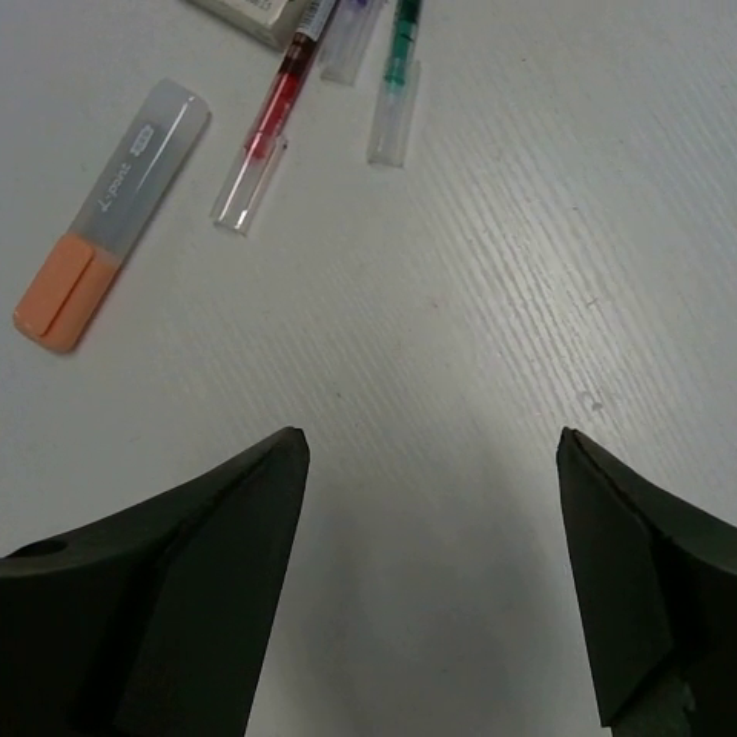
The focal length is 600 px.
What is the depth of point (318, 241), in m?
0.244
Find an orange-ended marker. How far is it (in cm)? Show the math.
Pixel: (72, 283)
Edges: (36, 342), (185, 89)
Apparent span = √((185 − 36)² + (342 − 89)²) = 294 px
True span ≈ 11.6 cm
Depth = focal length × true span ÷ apparent span = 600 × 11.6 ÷ 294 = 23.7 cm
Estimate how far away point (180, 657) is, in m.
0.084
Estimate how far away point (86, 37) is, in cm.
25.4
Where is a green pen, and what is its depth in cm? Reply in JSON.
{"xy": [399, 85], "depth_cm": 24.1}
